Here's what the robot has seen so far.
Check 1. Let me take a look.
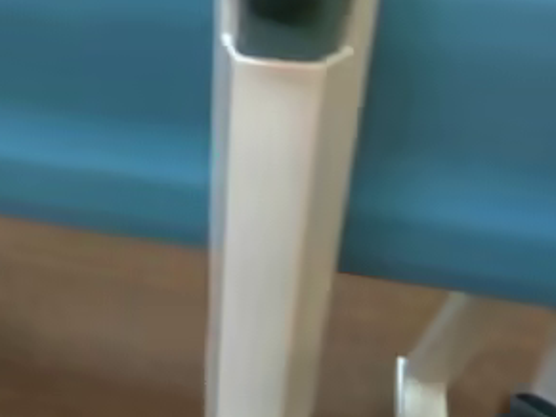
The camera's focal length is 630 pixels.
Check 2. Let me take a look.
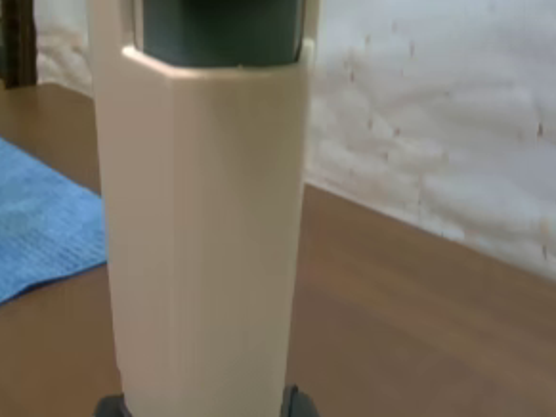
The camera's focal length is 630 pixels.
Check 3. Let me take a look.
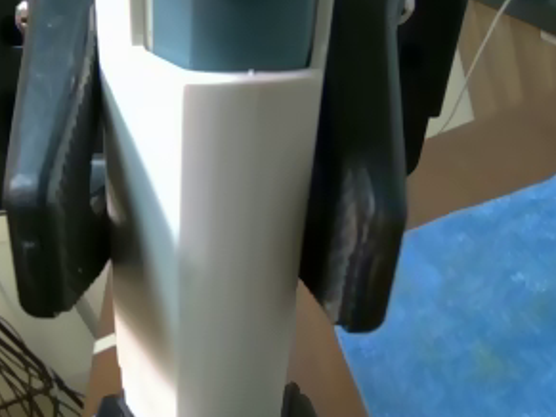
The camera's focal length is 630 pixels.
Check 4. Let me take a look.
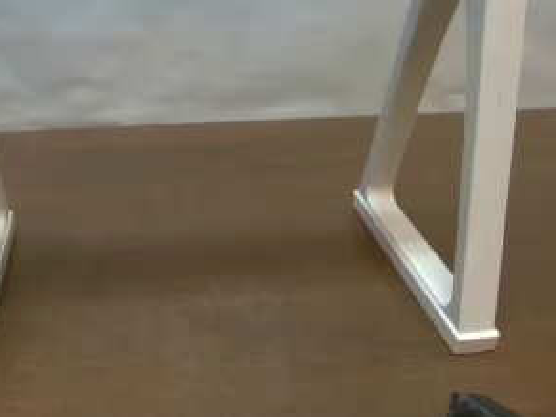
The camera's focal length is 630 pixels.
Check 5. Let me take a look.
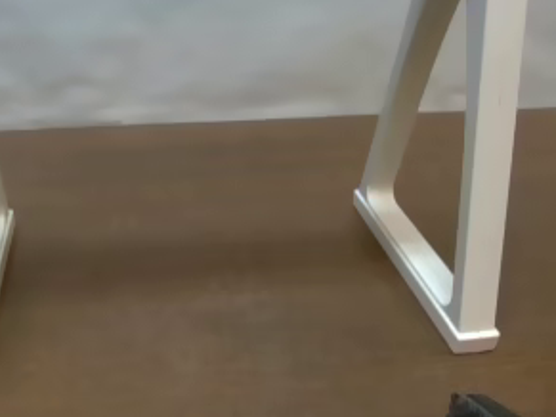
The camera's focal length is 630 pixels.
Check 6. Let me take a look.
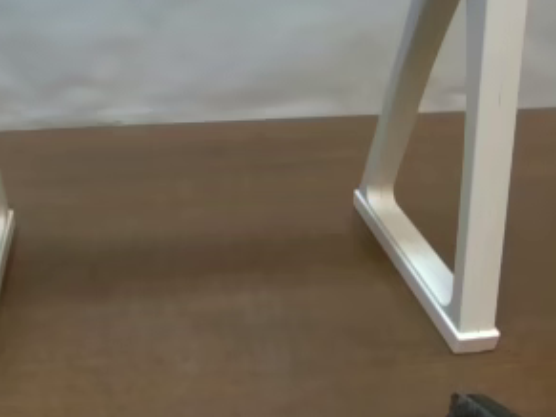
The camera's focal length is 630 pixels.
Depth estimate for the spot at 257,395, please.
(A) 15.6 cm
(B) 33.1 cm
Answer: (B) 33.1 cm
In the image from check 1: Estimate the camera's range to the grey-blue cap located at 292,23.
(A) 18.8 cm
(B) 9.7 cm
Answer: (B) 9.7 cm
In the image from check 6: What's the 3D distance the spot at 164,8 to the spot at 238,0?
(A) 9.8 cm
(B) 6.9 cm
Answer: (B) 6.9 cm
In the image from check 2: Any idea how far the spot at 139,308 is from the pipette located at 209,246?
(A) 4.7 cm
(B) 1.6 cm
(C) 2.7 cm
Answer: (B) 1.6 cm
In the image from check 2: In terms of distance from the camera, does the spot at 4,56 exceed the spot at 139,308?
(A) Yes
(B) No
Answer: (A) Yes
